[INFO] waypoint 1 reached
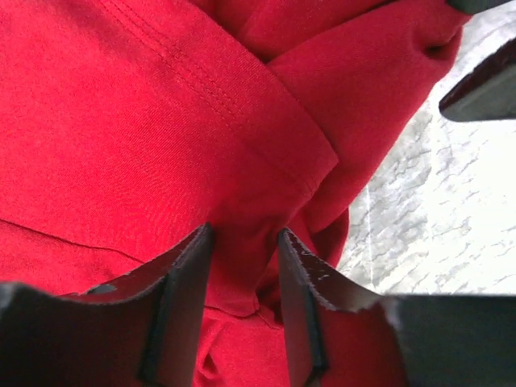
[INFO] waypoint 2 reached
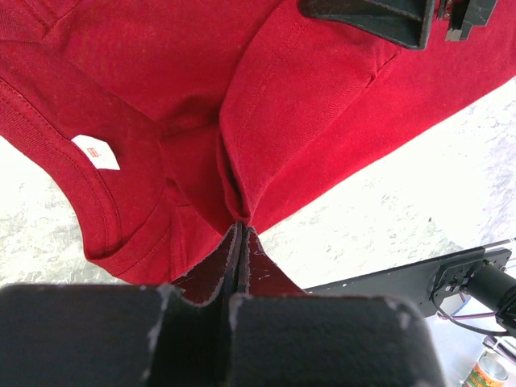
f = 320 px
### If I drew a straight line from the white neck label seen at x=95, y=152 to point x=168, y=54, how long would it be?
7.7 cm

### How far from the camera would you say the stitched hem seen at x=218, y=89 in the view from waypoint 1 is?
12.4 cm

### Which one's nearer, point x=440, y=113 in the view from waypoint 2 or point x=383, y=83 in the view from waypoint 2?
Point x=383, y=83 in the view from waypoint 2

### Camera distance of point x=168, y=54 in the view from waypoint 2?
19.4 cm

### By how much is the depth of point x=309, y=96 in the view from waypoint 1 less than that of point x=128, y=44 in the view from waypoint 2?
5.6 cm

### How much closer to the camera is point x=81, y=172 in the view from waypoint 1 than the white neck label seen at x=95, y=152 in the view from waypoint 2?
4.7 cm

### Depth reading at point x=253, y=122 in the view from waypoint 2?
20.7 cm

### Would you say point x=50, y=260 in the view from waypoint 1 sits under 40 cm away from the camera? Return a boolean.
True

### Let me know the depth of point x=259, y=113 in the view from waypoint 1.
12.7 cm

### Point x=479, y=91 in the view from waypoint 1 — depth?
9.6 cm

